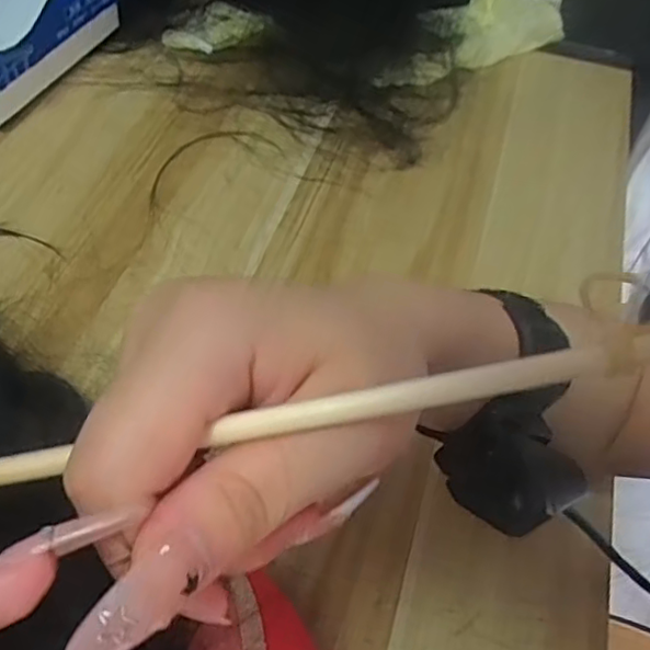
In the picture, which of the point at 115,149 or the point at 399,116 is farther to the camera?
the point at 399,116

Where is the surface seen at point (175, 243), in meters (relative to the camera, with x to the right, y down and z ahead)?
(-0.104, -0.056, 0.470)

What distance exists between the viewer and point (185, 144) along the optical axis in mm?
541

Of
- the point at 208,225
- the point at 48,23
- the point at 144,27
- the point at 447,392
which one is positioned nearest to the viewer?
the point at 447,392

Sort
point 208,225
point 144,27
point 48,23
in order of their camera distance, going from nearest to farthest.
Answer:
point 208,225
point 48,23
point 144,27

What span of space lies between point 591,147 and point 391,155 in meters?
0.307

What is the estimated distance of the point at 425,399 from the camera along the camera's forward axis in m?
0.139

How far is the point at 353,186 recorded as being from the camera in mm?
528

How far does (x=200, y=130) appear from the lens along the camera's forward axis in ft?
1.808

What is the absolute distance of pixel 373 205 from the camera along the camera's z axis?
20.50 inches

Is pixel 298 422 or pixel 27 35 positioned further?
pixel 27 35

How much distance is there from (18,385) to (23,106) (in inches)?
10.99

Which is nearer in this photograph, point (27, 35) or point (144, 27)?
point (27, 35)

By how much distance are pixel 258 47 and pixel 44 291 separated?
1.039 feet

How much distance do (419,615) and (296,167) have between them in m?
0.345

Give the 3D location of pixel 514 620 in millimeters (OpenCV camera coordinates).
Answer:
(90, 142, 330)

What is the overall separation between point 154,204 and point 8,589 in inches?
16.39

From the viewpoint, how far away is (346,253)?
0.476 meters

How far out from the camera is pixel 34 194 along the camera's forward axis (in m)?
0.480

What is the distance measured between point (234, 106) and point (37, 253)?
0.220 metres

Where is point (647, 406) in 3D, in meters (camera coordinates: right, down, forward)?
(0.143, 0.037, 0.319)

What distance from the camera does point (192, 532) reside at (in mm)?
125

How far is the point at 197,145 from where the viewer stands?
54.1 centimetres
